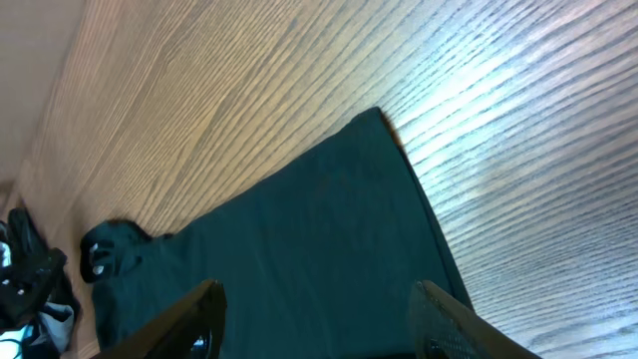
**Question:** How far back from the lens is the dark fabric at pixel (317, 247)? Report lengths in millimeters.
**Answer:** 284 millimeters

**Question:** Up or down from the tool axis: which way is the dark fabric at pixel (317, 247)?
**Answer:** down

